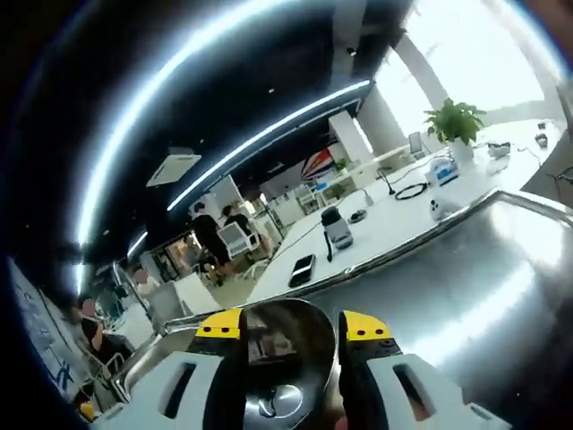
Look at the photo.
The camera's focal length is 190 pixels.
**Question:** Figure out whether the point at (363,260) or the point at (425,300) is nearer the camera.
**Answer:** The point at (425,300).

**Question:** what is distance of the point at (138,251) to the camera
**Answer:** 434 cm.

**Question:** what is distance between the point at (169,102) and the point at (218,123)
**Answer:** 121 cm.

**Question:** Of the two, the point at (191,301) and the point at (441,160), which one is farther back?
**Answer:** The point at (191,301).

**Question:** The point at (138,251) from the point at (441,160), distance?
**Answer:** 684 cm.

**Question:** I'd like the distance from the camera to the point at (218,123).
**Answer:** 284 cm.

